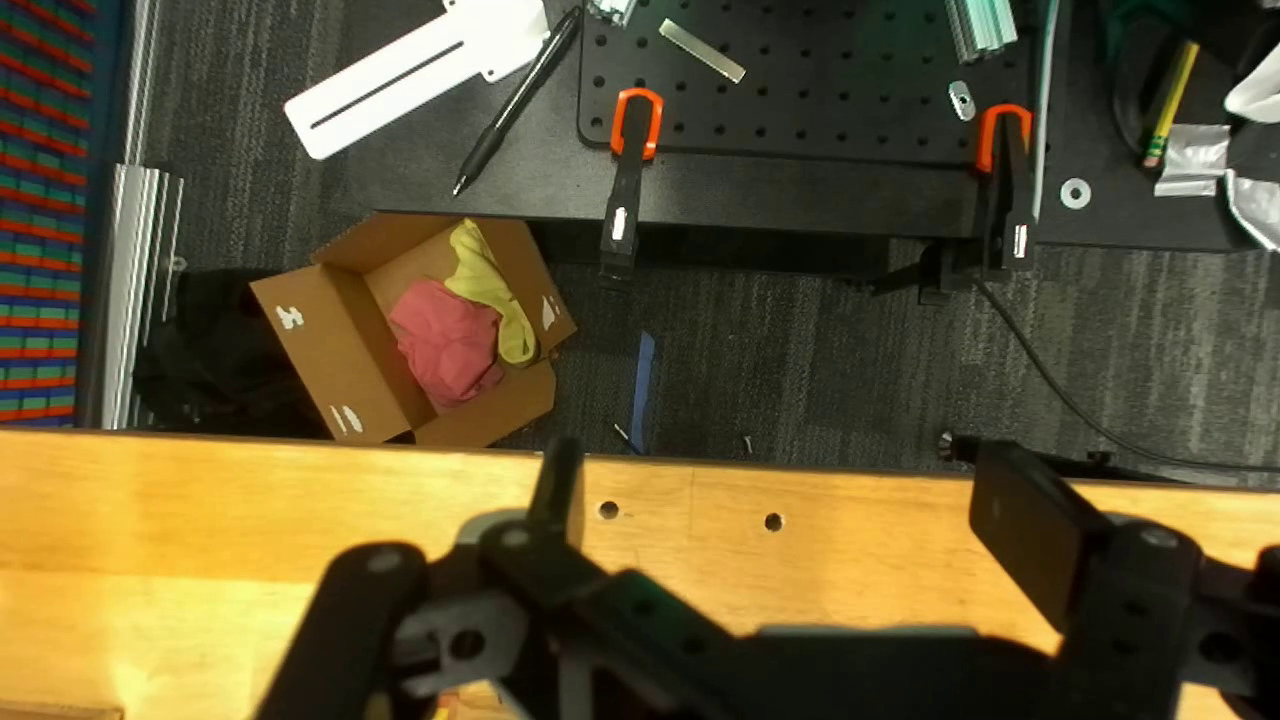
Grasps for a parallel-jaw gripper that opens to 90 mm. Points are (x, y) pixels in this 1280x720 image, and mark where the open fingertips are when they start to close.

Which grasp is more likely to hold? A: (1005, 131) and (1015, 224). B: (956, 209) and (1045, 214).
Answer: B

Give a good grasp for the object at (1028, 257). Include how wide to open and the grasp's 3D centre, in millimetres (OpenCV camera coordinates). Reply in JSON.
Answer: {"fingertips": [[961, 195], [1059, 201]], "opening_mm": 61, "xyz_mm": [226, -103, 453]}

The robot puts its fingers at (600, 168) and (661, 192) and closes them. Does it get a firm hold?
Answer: Yes

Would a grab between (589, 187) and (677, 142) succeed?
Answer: Yes

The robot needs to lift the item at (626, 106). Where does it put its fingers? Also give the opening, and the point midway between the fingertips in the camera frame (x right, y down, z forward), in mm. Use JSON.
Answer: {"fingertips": [[599, 171], [660, 183]], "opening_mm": 38, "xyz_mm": [-8, -116, 453]}

